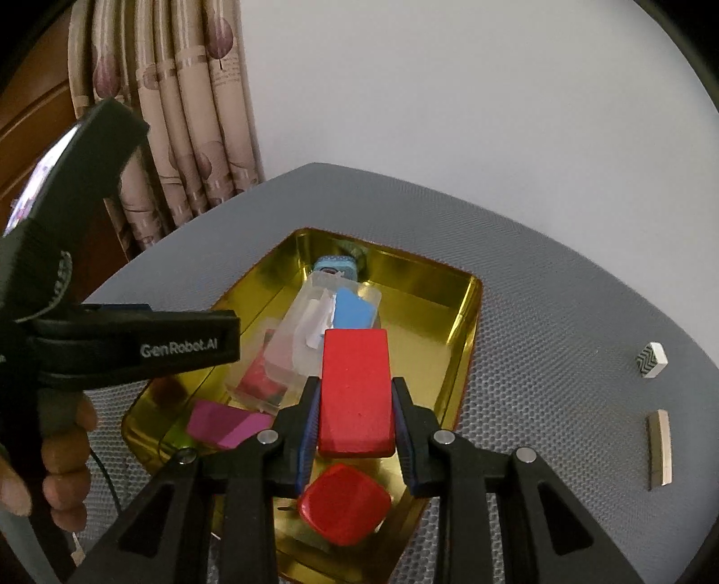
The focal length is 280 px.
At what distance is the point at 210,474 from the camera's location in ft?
0.21

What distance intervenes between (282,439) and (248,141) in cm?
80.5

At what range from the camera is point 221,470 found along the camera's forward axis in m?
0.07

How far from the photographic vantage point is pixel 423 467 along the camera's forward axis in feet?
0.24

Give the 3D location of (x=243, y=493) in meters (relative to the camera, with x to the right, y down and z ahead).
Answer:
(-0.028, 0.047, 0.055)

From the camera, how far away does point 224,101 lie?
1.652ft

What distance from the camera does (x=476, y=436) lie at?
20.5 cm

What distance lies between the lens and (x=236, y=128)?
22.70 inches

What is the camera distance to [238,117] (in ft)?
1.83

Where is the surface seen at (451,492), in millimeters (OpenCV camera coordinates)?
(25, 47, 57)

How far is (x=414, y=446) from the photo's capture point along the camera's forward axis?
80mm

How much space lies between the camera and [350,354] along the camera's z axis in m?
0.13

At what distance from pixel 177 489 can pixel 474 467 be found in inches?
3.32

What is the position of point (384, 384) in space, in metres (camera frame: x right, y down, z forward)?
(0.014, 0.032, 0.118)
